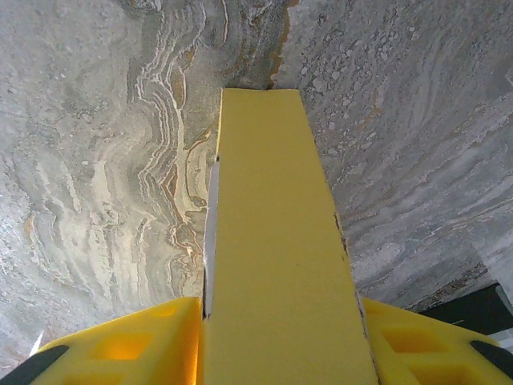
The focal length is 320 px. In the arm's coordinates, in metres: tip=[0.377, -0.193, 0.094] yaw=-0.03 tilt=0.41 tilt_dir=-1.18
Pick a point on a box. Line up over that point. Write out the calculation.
Box: at (276, 241)
Going straight down, the gripper lands at: (234, 146)
Error right in the picture ≈ 0.003 m
Error up in the picture ≈ 0.030 m (measured in the arm's xy plane; from this camera angle, the point appears below the landing spot)
Picture right, in the arm's axes = (cos(yaw), sin(yaw)) = (cos(-0.03), sin(-0.03)) = (1.000, -0.030)
Picture up, in the arm's axes = (-sin(yaw), cos(yaw)) = (0.030, 1.000)
Move = error right × picture right + error up × picture up = 0.003 × (1.000, -0.030) + 0.030 × (0.030, 1.000) = (0.004, 0.030) m
Goal = tip + move = (0.377, -0.193) + (0.004, 0.030) = (0.381, -0.163) m
Length of the move = √(0.004² + 0.030²) = 0.030 m
Lined up already (within 0.02 m)? 0.030 ≥ 0.02, so no
